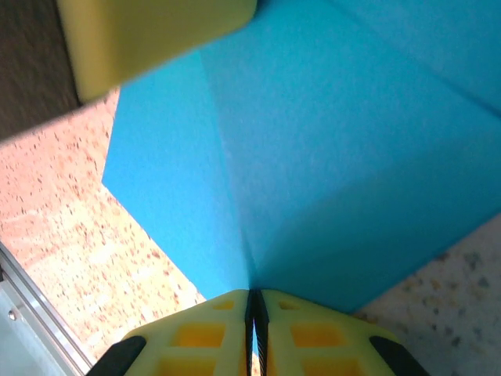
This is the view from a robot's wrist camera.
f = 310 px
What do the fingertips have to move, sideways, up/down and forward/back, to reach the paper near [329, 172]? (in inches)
right: 0.6; up: 1.8; back: 0.3

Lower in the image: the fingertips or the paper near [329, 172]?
the fingertips

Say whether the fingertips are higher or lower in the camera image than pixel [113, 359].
higher

